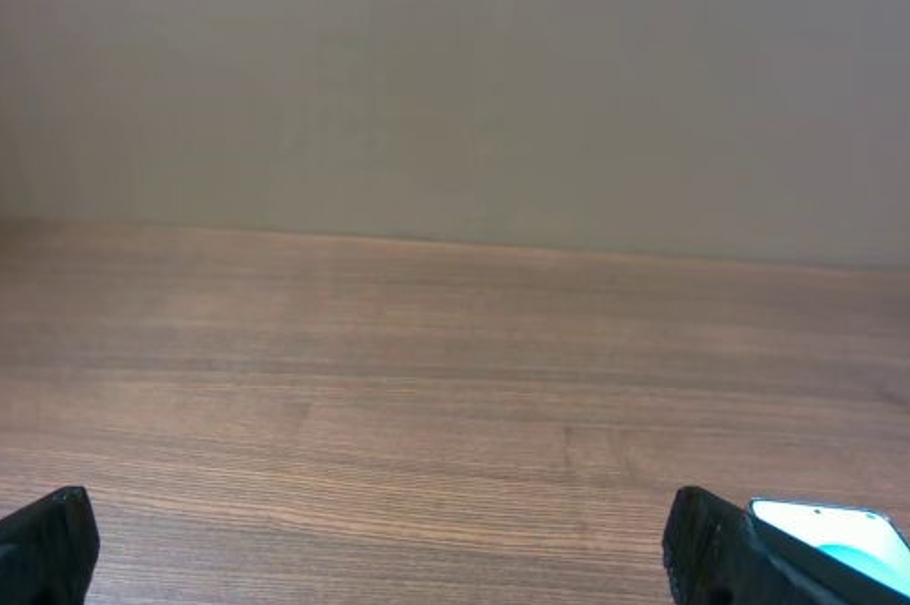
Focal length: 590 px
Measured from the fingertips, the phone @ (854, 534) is 326 mm away.
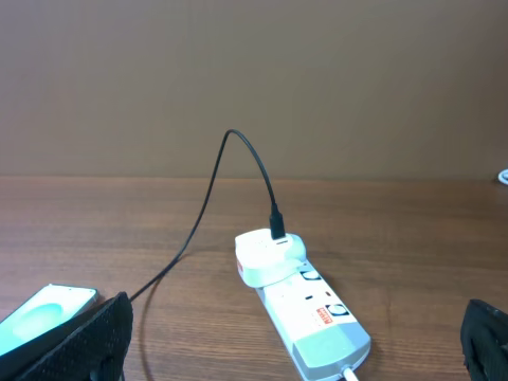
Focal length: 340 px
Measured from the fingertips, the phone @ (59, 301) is 365 mm away.
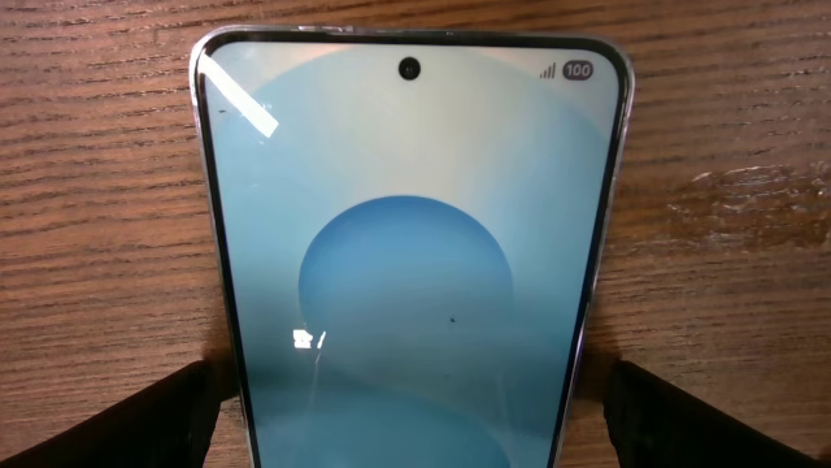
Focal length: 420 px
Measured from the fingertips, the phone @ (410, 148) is 53 mm away.
